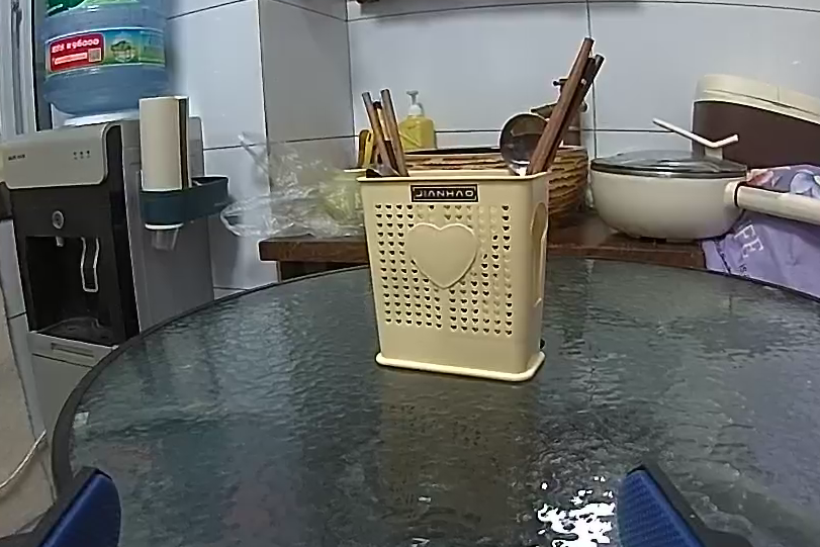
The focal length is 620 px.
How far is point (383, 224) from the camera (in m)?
0.486
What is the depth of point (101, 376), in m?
0.534
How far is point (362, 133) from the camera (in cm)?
150.4
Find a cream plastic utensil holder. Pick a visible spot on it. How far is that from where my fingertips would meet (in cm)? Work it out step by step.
Where the fingertips would meet: at (370, 462), depth: about 12.9 cm
Cream plastic utensil holder: at (453, 242), depth: about 46.0 cm
Forward = object depth - fingertip depth = 46.0 - 12.9 = 33.1 cm
Right of the fingertips: about 6.4 cm
Down from the fingertips: about -7.2 cm
Straight-line distance = sqrt(forward^2 + right^2 + down^2) = sqrt(33.1^2 + 6.4^2 + (-7.2)^2) = 34.5 cm
